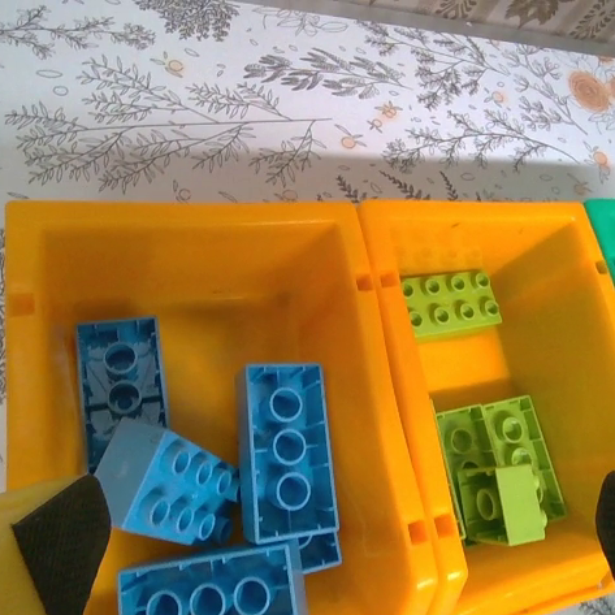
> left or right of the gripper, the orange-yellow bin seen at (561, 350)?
That's right.
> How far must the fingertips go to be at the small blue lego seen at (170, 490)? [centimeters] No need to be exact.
10 cm.
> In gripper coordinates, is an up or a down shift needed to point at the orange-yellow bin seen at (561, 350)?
Move down.
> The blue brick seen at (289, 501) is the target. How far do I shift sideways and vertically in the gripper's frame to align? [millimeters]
It's 21 mm left and 71 mm down.
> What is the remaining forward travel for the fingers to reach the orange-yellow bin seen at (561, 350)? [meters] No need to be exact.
Looks like 0.15 m.
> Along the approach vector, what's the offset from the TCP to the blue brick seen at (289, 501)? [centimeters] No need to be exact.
Approx. 7 cm.
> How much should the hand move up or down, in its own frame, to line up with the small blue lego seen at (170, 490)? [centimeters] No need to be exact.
Shift 5 cm down.
